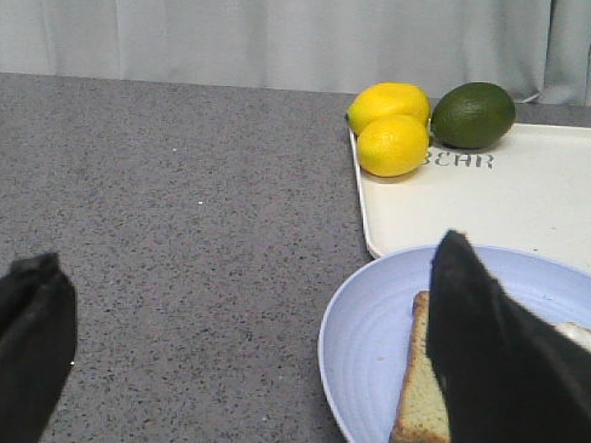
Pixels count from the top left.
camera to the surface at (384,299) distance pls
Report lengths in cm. 40.8 centimeters
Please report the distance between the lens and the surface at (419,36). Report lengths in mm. 716 millimeters
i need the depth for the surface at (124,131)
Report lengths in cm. 62.2 centimeters
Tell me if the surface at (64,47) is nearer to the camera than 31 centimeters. no
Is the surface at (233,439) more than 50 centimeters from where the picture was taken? no
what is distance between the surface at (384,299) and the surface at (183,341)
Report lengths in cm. 13.5 centimeters
